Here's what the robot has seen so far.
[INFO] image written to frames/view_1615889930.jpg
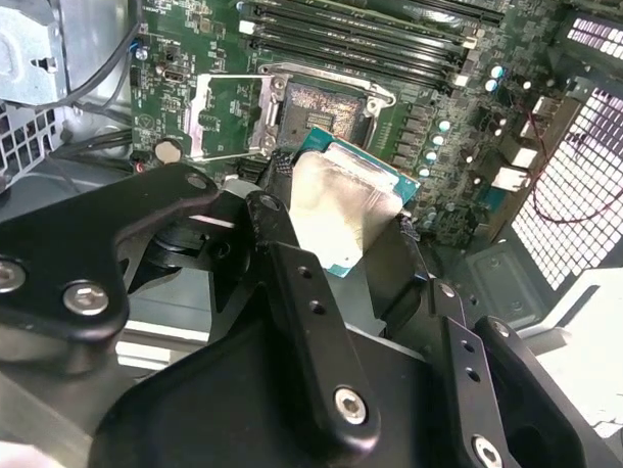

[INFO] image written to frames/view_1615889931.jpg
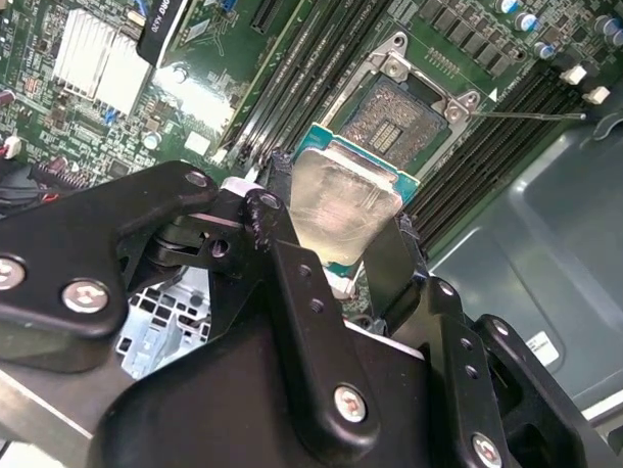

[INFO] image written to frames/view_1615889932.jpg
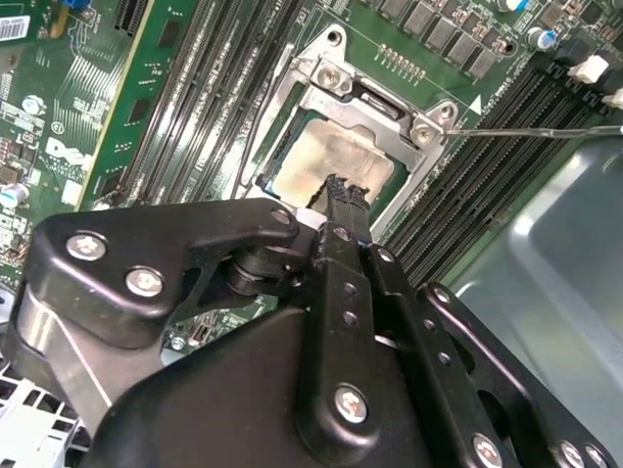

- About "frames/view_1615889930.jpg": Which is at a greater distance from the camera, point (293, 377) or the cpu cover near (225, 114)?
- Out of point (293, 377) and the cpu cover near (225, 114), the one further from the camera is the cpu cover near (225, 114).
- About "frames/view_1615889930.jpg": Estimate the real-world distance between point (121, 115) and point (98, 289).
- Taking depth into account, point (121, 115) and point (98, 289) are 30.8 centimetres apart.
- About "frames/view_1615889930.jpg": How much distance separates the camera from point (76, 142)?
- The z-distance from the camera to point (76, 142) is 34.0 centimetres.
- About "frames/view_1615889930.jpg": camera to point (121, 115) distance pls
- Looking through the camera, point (121, 115) is about 32.6 centimetres away.
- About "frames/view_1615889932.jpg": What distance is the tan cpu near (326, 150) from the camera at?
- The camera sees the tan cpu near (326, 150) at a depth of 16.9 centimetres.
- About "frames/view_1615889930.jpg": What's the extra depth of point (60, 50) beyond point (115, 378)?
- Point (60, 50) is more remote from the camera than point (115, 378) by 15.5 centimetres.
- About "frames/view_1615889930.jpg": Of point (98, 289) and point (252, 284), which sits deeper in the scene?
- For point (98, 289) versus point (252, 284), the deeper object is point (252, 284).
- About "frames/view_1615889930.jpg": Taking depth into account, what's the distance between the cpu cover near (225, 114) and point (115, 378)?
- The cpu cover near (225, 114) and point (115, 378) are 27.3 centimetres apart.
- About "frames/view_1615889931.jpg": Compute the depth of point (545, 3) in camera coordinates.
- The photo places point (545, 3) at a depth of 20.9 centimetres.
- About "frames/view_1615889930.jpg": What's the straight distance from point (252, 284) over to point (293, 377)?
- The Euclidean distance from point (252, 284) to point (293, 377) measures 3.1 centimetres.
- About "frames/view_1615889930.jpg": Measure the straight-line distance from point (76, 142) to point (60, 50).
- The Euclidean distance from point (76, 142) to point (60, 50) measures 13.9 centimetres.
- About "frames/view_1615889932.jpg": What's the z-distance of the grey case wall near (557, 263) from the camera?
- Measured from the camera, the grey case wall near (557, 263) is 17.0 centimetres away.
